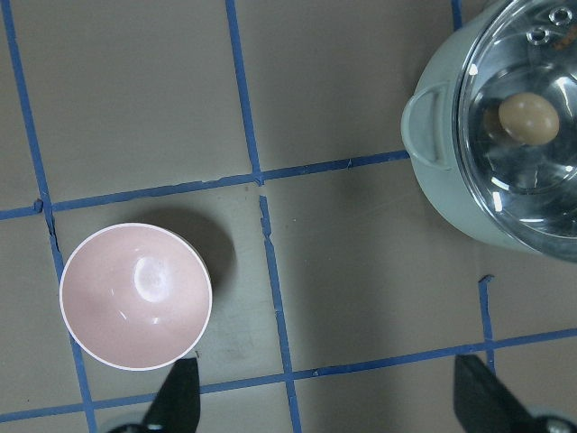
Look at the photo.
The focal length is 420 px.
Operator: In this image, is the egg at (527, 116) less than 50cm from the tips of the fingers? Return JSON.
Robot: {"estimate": true}
